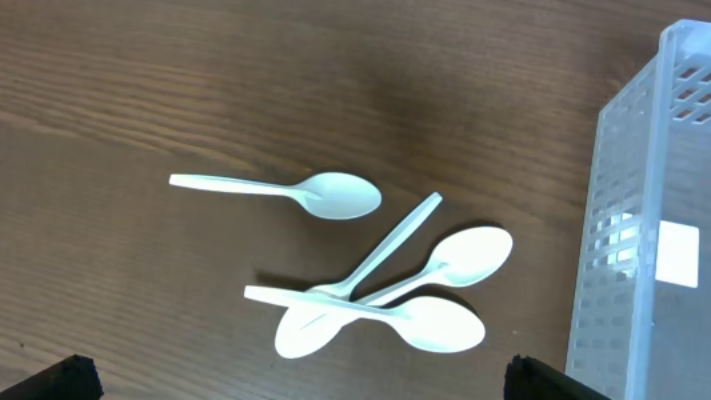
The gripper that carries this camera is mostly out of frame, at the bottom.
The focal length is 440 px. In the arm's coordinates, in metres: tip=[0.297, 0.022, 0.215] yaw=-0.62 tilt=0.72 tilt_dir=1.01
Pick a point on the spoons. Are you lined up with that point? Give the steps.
Spoons: at (467, 256)
Where the gripper would land if lowered straight down: (310, 354)
Offset right in the image ≈ 0.114 m
Offset up in the image ≈ 0.069 m
Image right, in the arm's axes = (cos(yaw), sin(yaw)) = (cos(-0.62), sin(-0.62)) = (0.814, -0.581)
Image up, in the arm's axes = (-sin(yaw), cos(yaw)) = (0.581, 0.814)
Move = offset right × image right + offset up × image up = 0.114 × (0.814, -0.581) + 0.069 × (0.581, 0.814) = (0.133, -0.010) m
Target = tip + move = (0.297, 0.022) + (0.133, -0.010) = (0.430, 0.012) m
Length of the move = √(0.133² + (-0.010)²) = 0.133 m
Lined up (within 0.02 m)? 0.133 ≥ 0.02, so no
